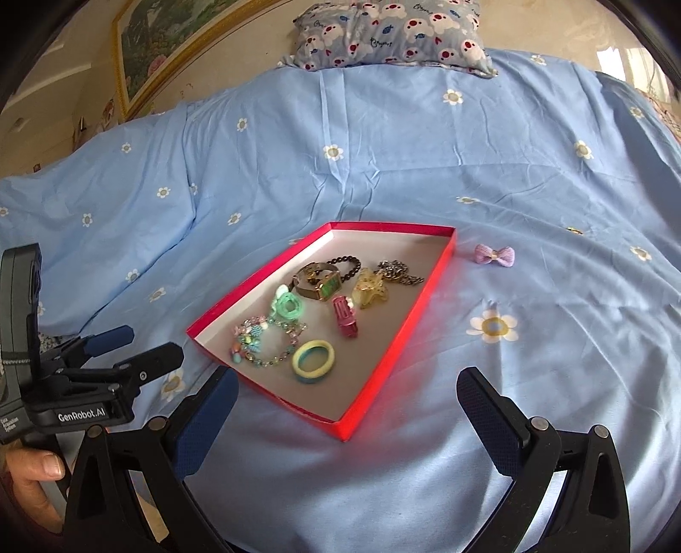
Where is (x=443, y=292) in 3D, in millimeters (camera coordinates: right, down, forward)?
(100, 0, 255)

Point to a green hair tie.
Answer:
[287, 306]

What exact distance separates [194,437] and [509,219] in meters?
0.427

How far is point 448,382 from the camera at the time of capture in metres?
0.164

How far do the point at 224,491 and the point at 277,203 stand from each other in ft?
2.026

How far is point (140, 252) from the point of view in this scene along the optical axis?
0.589m

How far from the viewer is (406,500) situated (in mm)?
102

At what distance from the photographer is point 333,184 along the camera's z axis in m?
0.568

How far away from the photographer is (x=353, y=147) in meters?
0.547

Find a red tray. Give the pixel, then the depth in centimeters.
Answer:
(395,340), 18.3 centimeters

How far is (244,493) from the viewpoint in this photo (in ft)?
0.392

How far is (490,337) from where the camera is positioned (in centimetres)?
19.1

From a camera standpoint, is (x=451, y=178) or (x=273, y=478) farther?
(x=451, y=178)

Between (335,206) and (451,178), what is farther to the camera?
(335,206)

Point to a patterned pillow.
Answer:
(392, 33)

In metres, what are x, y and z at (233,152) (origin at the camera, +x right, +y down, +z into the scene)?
(-0.340, -0.421, 0.654)

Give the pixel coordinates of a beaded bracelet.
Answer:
[264, 340]

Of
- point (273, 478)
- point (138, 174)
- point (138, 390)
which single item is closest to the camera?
point (138, 390)

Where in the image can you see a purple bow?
[494,255]

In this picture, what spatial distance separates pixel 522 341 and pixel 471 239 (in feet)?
0.583

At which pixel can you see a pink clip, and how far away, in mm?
(344, 318), 237 mm

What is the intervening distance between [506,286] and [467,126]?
43.4 cm

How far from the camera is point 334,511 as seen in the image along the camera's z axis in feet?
0.339
